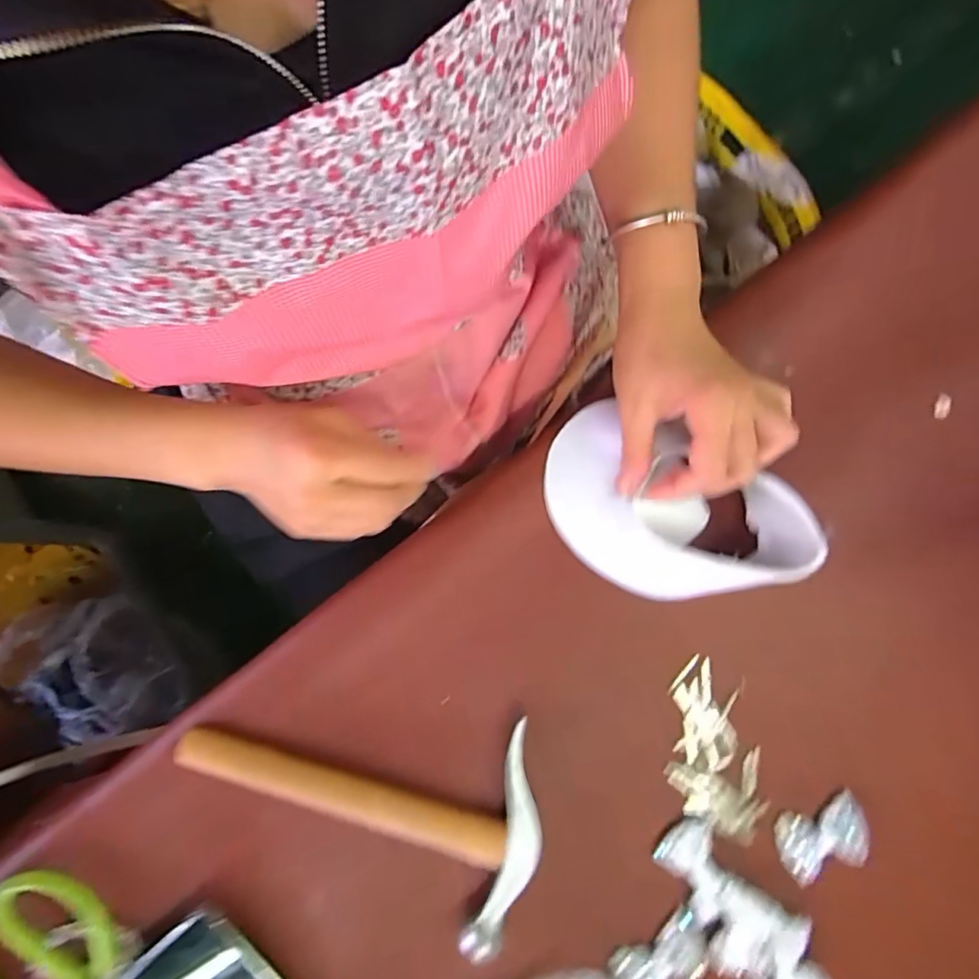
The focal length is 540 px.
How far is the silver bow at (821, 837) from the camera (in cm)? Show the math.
Opposite edges: (778, 855), (867, 822)
Actual size ≈ 6.3 cm
Apparent size = sqrt((867 - 778)^2 + (855 - 822)^2) = 95 px
Depth = focal length * actual size / apparent size = 540 * 6.3 / 95 = 35.8 cm
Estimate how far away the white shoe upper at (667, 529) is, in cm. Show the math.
Opposite edges: (551, 442), (820, 567)
Actual size ≈ 20.0 cm
Apparent size = sqrt((820 - 551)^2 + (567 - 442)^2) = 297 px
Depth = focal length * actual size / apparent size = 540 * 20.0 / 297 = 36.4 cm
